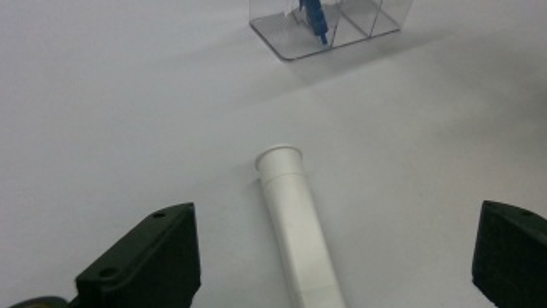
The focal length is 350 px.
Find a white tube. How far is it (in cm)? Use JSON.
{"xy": [297, 237], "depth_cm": 16.6}
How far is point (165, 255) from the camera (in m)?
0.078
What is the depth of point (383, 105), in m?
0.258
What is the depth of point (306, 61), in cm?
27.2
